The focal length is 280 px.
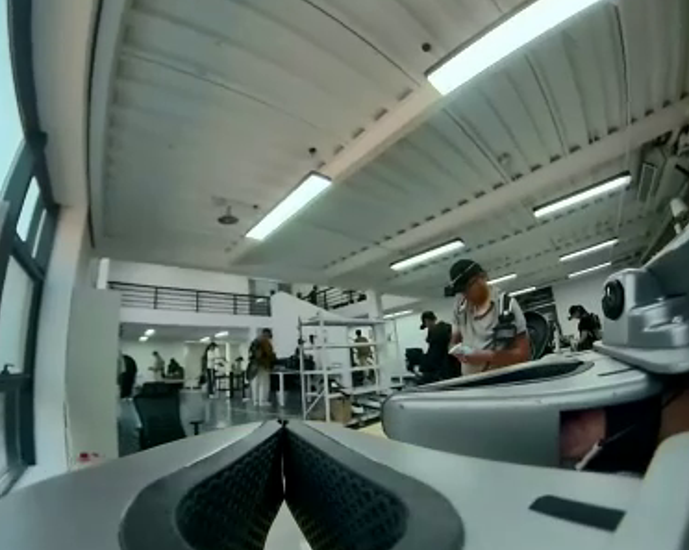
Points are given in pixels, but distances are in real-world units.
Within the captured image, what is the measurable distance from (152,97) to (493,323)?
247.4 cm

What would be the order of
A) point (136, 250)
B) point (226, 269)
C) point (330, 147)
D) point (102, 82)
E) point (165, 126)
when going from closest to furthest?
point (102, 82), point (165, 126), point (330, 147), point (136, 250), point (226, 269)

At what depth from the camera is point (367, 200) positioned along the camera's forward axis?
10.057ft

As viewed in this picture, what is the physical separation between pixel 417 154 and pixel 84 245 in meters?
3.206

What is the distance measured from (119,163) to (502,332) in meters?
2.983

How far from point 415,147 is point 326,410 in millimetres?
3426

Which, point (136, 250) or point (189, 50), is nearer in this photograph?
point (189, 50)

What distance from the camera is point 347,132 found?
2.052 metres

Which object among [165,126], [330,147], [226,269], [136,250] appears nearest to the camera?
[165,126]

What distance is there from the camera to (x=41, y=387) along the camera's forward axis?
3.872 feet

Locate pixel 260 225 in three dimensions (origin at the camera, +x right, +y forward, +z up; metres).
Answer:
(-0.775, 2.512, 0.477)

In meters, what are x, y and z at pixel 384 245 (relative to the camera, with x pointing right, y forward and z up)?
(0.587, 4.168, 0.433)

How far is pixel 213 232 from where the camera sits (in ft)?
10.322

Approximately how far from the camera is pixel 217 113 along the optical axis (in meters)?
1.637

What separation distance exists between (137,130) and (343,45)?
1.514 meters

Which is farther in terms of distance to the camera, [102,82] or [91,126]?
[91,126]

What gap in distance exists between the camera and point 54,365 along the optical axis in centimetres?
129.9

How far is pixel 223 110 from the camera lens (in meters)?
1.620

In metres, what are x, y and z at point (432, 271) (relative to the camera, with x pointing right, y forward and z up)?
(1.642, 5.288, 0.073)

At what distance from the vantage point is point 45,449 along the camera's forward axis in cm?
104.8

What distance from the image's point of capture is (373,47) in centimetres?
142.1

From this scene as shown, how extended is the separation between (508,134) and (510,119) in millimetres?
188

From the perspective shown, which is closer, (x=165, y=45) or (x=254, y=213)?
(x=165, y=45)
